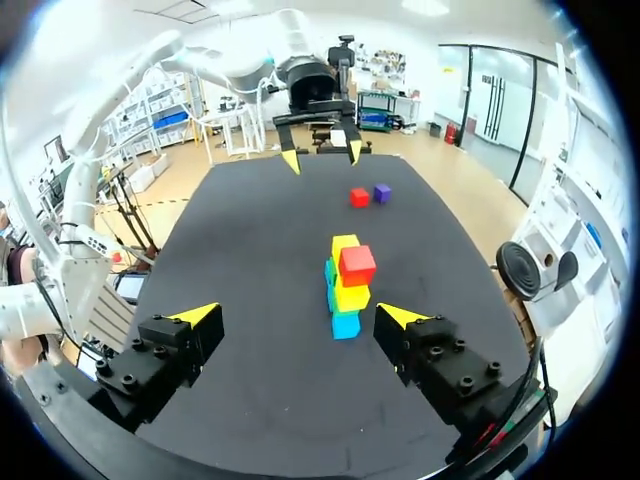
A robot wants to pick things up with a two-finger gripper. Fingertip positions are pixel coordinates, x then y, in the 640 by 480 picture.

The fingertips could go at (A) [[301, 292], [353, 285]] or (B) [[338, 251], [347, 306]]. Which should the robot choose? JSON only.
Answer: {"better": "B", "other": "finger_hits_object"}

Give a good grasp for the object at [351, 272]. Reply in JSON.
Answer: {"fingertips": [[329, 288], [379, 282]]}

